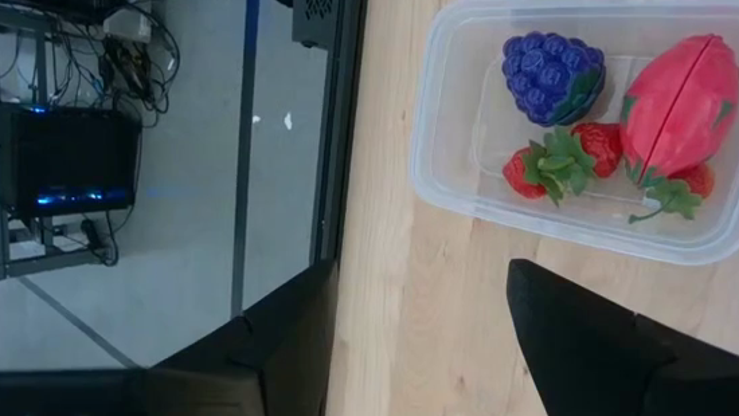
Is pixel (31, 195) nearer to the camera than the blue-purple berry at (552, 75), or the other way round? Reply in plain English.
Of the blue-purple berry at (552, 75) and pixel (31, 195), the lower depth value goes to the blue-purple berry at (552, 75).
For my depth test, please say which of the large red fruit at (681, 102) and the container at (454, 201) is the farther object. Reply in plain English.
Of the two, the large red fruit at (681, 102) and the container at (454, 201), the farther is the container.
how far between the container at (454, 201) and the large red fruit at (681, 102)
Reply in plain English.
The large red fruit at (681, 102) lies at a distance from the container at (454, 201) of about 121 millimeters.
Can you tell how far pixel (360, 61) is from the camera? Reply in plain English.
The camera depth at pixel (360, 61) is 347 millimeters.
